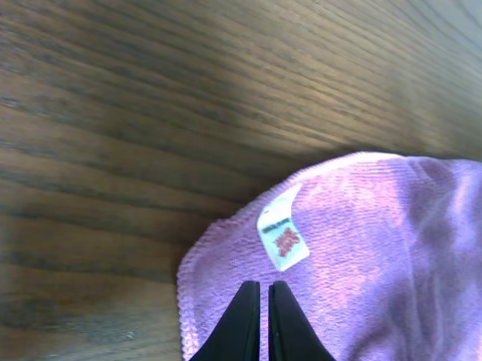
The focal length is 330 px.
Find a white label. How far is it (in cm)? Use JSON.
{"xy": [284, 245], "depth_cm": 14.3}
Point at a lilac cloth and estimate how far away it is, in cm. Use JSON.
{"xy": [410, 282], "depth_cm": 19.2}
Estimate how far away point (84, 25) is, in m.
0.113
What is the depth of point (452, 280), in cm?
21.7
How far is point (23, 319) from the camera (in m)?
0.098
